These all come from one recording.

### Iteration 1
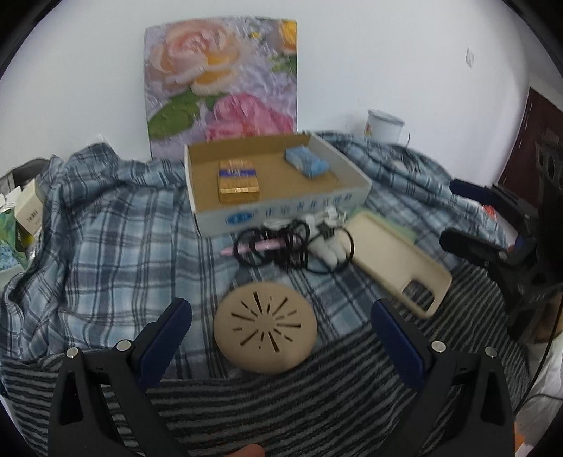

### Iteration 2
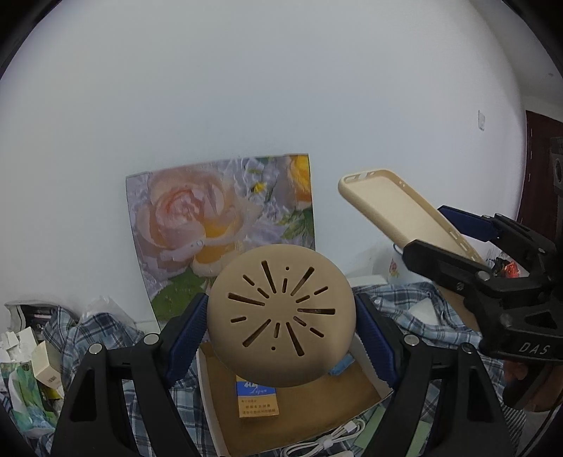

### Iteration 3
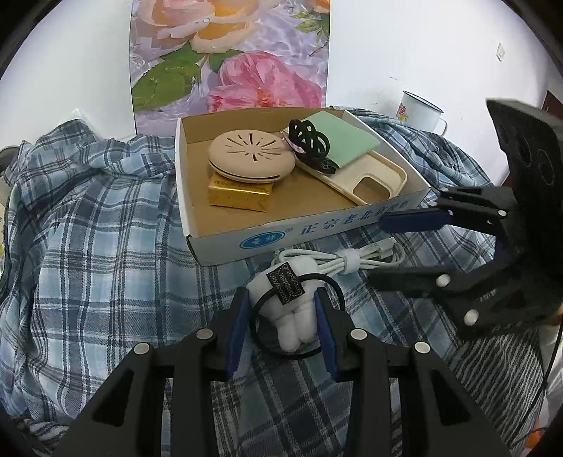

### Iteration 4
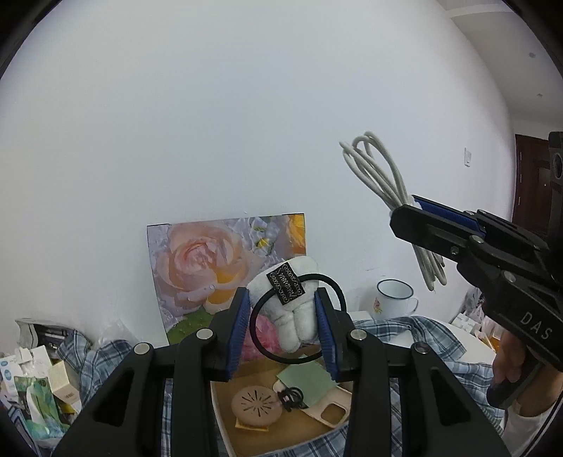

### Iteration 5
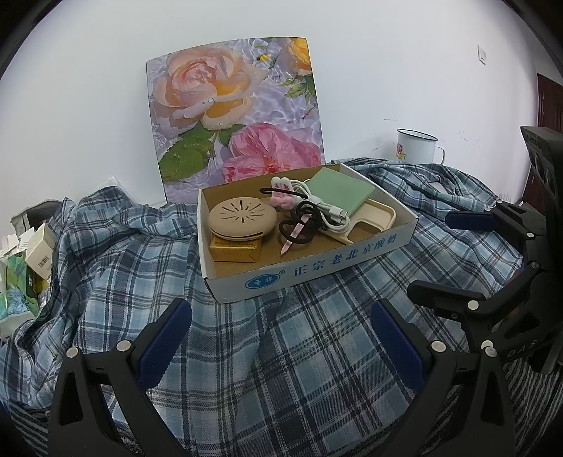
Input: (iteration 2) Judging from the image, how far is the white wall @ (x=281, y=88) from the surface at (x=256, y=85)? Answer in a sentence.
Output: The actual distance between the white wall @ (x=281, y=88) and the surface at (x=256, y=85) is close to 45 millimeters.
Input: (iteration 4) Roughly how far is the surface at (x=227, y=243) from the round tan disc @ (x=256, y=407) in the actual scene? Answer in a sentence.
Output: The Euclidean distance from the surface at (x=227, y=243) to the round tan disc @ (x=256, y=407) measures 287 millimeters.
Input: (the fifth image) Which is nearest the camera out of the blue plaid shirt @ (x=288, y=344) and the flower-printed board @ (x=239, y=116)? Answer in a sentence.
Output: Between the blue plaid shirt @ (x=288, y=344) and the flower-printed board @ (x=239, y=116), the one closer to the camera is the blue plaid shirt.
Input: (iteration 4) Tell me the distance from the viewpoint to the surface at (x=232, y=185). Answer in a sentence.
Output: The surface at (x=232, y=185) lies at roughly 381 millimeters from the camera.
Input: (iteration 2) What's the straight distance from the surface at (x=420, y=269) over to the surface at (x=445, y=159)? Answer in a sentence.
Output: The actual distance between the surface at (x=420, y=269) and the surface at (x=445, y=159) is close to 684 millimeters.
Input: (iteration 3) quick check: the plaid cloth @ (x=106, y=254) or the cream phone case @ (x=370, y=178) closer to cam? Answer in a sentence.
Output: Looking at the plaid cloth @ (x=106, y=254) and the cream phone case @ (x=370, y=178), what sits nearer the lens is the plaid cloth.
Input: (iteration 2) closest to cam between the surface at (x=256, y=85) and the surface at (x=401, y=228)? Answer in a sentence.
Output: Of the surface at (x=401, y=228) and the surface at (x=256, y=85), the one nearer the lens is the surface at (x=401, y=228).
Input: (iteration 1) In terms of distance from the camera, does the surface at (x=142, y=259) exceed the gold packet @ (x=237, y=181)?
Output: no
